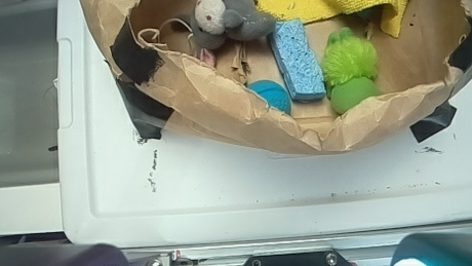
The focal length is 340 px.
Prompt: For a person standing opposite the camera and facing it, which side of the light blue sponge at (298, 63) is the gray animal at (224, 14) on from their point of view, right or left?
Response: right

Prompt: Would cropping away the left half of the photo leave the fuzzy green plush toy at (350, 64) in it?
Response: yes

